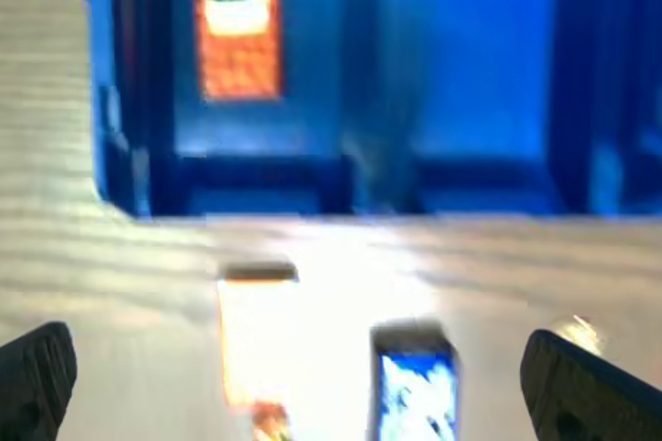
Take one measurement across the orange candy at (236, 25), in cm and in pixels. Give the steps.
Physical size ~ 3.7 cm
Edges: (195, 25), (280, 25)
Apparent size = 280 - 195 = 85 px
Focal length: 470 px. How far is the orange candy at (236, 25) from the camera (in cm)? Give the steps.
Depth = focal length * physical size / apparent size = 470 * 3.7 / 85 = 20.5 cm
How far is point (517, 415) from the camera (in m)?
0.251
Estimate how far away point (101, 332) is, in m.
0.241
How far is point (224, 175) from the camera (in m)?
0.221
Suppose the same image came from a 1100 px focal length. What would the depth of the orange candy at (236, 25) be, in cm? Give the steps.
Depth = focal length * physical size / apparent size = 1100 * 3.7 / 85 = 47.9 cm
